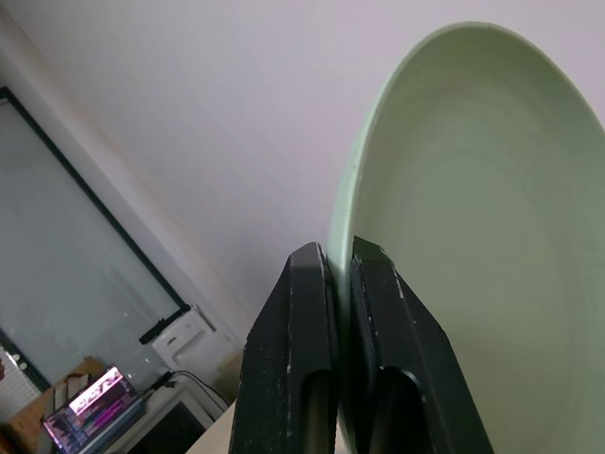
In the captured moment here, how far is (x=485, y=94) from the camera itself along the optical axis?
150 millimetres

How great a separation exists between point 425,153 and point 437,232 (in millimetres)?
28

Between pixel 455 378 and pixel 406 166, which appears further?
pixel 406 166

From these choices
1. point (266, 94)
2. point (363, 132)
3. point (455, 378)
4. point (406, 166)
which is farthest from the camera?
point (266, 94)

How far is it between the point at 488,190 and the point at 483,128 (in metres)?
0.025

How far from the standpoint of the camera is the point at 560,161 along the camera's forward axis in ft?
0.579

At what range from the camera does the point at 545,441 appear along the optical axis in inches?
5.72

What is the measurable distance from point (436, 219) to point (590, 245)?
0.095 meters

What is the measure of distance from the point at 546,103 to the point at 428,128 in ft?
0.227

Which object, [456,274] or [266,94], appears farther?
[266,94]

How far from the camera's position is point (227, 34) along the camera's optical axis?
0.824 meters

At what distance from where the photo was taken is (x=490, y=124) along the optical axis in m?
0.156

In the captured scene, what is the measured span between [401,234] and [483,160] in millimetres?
58

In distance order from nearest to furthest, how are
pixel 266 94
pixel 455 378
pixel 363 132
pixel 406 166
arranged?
pixel 455 378
pixel 363 132
pixel 406 166
pixel 266 94

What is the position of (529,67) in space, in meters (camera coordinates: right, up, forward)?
(0.090, 0.063, 0.152)

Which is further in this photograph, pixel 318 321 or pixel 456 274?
pixel 456 274

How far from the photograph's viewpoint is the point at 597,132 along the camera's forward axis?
172mm

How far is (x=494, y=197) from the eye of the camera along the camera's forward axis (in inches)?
6.25

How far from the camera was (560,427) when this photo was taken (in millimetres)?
150

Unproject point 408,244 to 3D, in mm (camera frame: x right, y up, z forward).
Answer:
(35, -6, 127)

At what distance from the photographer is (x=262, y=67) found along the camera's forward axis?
2.668ft

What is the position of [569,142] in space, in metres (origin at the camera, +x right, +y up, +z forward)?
(0.121, 0.038, 0.175)

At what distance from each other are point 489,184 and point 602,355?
0.089 metres
